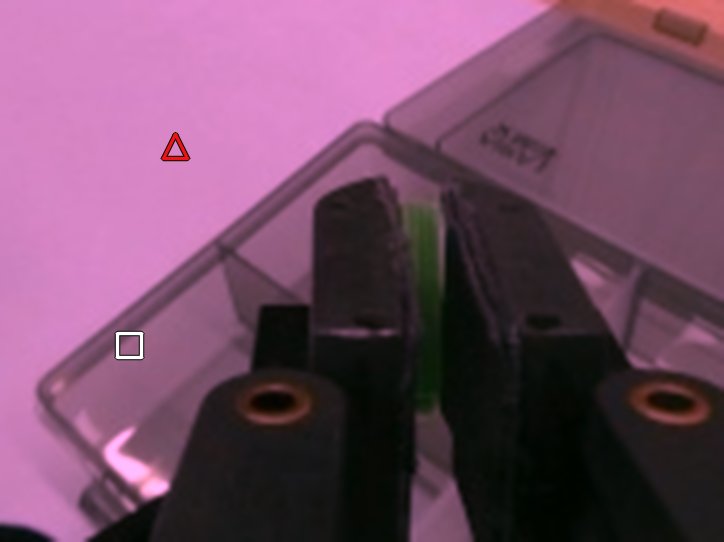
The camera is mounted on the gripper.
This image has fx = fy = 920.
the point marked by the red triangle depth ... 35 cm
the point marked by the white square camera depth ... 25 cm
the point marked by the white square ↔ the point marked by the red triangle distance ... 12 cm
